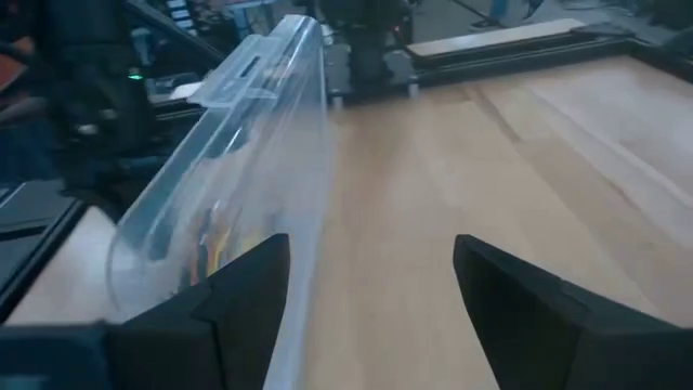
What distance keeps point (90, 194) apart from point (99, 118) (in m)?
0.056

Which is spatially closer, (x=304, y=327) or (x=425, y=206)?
(x=304, y=327)

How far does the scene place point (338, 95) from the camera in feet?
1.607

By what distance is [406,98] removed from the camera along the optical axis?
492 mm

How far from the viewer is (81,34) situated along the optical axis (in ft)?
0.706

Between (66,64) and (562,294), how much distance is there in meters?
0.277

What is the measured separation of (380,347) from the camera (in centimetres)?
22.3

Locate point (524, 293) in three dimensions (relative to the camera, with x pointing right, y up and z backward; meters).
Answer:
(0.038, -0.021, -0.074)

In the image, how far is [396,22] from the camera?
45.4 cm

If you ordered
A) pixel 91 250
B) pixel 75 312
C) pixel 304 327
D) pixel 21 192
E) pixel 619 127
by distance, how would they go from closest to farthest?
pixel 304 327 < pixel 75 312 < pixel 91 250 < pixel 619 127 < pixel 21 192

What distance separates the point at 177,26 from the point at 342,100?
0.229 m

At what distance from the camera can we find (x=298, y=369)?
22.0 cm

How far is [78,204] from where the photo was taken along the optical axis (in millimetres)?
394

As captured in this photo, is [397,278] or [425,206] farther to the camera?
[425,206]

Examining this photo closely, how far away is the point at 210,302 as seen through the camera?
6.3 centimetres

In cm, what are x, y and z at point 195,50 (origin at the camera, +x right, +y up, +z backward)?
(-19.2, 18.4, -44.9)

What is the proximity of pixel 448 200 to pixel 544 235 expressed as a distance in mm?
81
